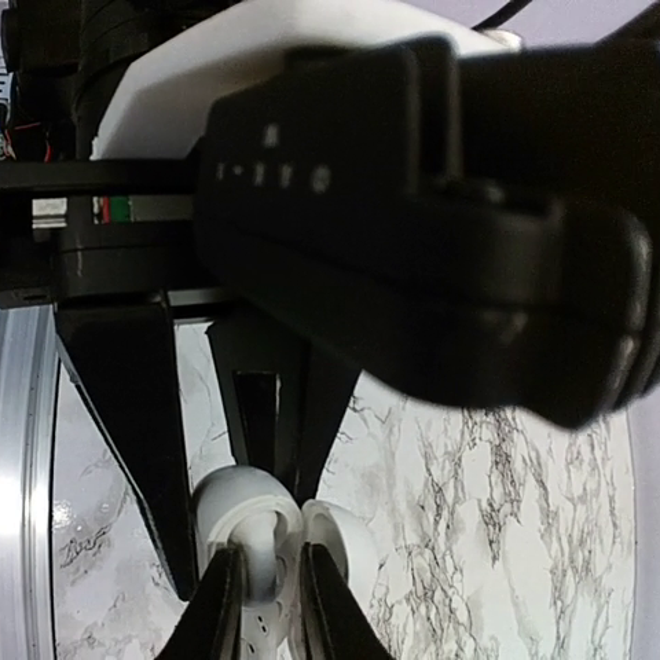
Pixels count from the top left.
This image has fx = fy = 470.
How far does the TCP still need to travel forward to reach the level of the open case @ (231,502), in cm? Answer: approx. 0.8 cm
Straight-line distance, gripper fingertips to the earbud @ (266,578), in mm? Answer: approx. 4 mm
